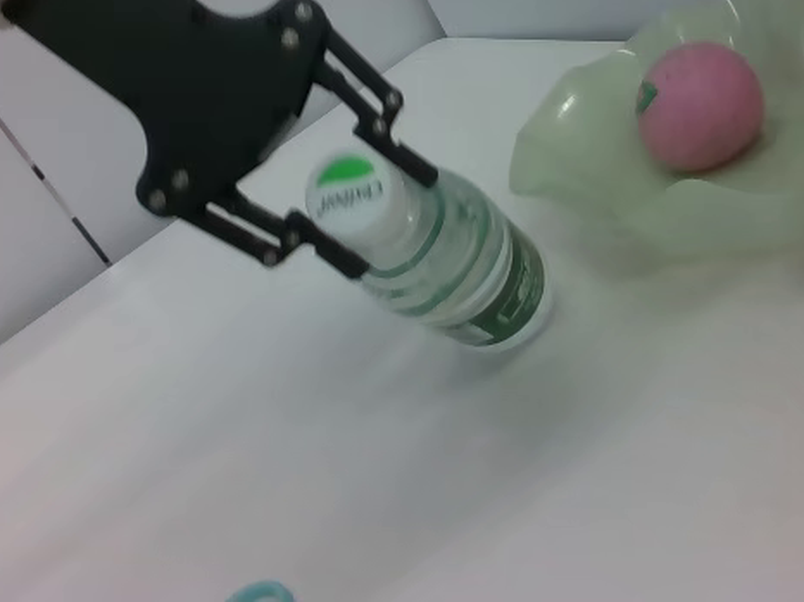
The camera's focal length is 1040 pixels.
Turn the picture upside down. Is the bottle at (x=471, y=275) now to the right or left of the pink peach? right
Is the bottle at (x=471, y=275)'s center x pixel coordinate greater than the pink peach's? no
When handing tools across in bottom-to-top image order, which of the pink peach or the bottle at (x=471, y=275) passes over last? the pink peach
